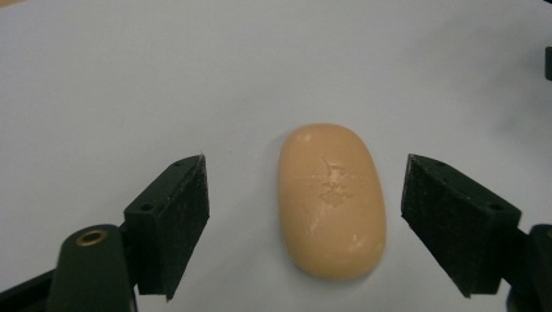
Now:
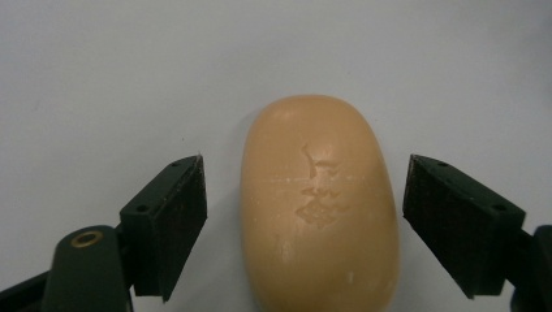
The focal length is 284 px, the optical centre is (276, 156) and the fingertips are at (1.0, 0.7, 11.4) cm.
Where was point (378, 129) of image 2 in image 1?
[372, 149]
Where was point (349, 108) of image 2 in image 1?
[352, 133]
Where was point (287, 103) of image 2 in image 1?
[309, 128]
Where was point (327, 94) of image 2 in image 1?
[335, 123]
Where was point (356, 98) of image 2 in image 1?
[356, 127]
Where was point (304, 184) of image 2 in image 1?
[324, 179]
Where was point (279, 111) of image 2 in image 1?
[303, 133]
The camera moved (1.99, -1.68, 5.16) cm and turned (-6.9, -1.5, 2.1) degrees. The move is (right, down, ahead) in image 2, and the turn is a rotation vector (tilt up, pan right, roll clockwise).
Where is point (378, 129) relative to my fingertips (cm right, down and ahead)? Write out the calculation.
Same point in image 1: (372, 149)
Lens distortion: small
Without the rotation = (372, 149) rotated by (6.9, 1.5, -2.1) degrees = (381, 111)
Parallax in y = 111 - 129 = -18 px
Pixels from centre = 111 - 156 = -45 px
Depth = (focal length · move down - pixels from centre · move ahead) / parallax = (284 · (-1.68) - (-45) · 5.16) / (-18) = (-477.12 - (-232.2)) / (-18) = -244.92 / (-18) = 13.6 cm
Right of the camera = (x - centre x) · depth / focal length = (378 - 276) · 13.6 / 284 = 4.9 cm
Down from the camera = (y - centre y) · depth / focal length = (129 - 156) · 13.6 / 284 = -1.3 cm
From the fingertips = (right, down, depth) - fingertips = (4.9, -1.3, 13.6) - (1.0, 0.7, 11.4) = (3.9, -2.0, 2.2) cm
Would the fingertips close on that exact spot? no
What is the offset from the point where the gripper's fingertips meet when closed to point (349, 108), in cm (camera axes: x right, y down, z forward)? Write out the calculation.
Same point in image 1: (352, 133)
Lens distortion: small
Without the rotation = (352, 133) rotated by (6.9, 1.5, -2.1) degrees = (360, 95)
Parallax in y = 95 - 108 = -13 px
Pixels from centre = 95 - 156 = -61 px
Depth = (focal length · move down - pixels from centre · move ahead) / parallax = (284 · (-1.68) - (-61) · 5.16) / (-13) = (-477.12 - (-314.76)) / (-13) = -162.36 / (-13) = 12.5 cm
Right of the camera = (x - centre x) · depth / focal length = (349 - 276) · 12.5 / 284 = 3.2 cm
Down from the camera = (y - centre y) · depth / focal length = (108 - 156) · 12.5 / 284 = -2.1 cm
From the fingertips = (right, down, depth) - fingertips = (3.2, -2.1, 12.5) - (1.0, 0.7, 11.4) = (2.2, -2.8, 1.1) cm
Would the fingertips close on that exact spot? no
